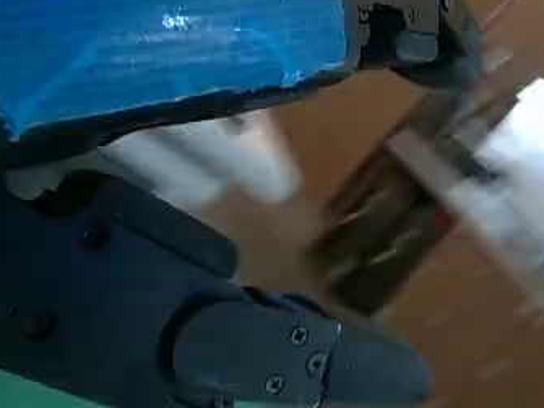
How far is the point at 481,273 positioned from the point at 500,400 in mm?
494

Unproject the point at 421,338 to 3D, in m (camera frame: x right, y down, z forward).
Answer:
(0.543, 0.490, 2.275)

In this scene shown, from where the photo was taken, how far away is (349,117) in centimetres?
344.9

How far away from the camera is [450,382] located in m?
2.06

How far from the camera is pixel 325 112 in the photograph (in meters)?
3.58

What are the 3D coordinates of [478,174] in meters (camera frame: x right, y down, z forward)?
(0.954, -0.135, 2.857)

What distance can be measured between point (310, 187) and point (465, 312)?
1.47 meters

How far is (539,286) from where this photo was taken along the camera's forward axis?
206.4 cm

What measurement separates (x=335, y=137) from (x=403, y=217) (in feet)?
2.81

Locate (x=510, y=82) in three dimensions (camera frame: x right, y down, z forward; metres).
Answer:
(1.152, -0.589, 2.950)

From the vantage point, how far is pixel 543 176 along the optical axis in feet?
8.55

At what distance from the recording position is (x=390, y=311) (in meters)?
2.50

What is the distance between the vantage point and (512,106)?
2898 millimetres

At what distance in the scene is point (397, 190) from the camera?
9.695ft

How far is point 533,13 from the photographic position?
119.31 inches
